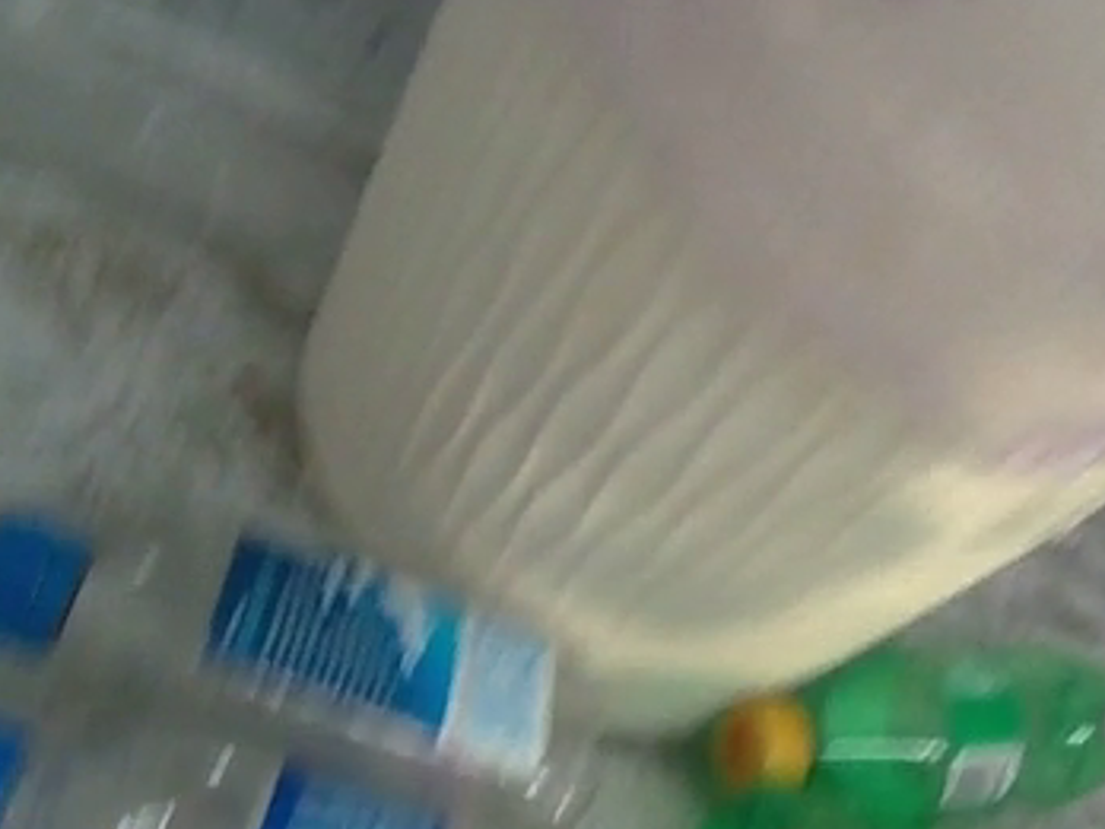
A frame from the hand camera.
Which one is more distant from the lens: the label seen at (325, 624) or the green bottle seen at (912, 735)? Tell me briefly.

I think the green bottle.

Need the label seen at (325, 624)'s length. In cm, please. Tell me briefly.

I'd say 8.8 cm.

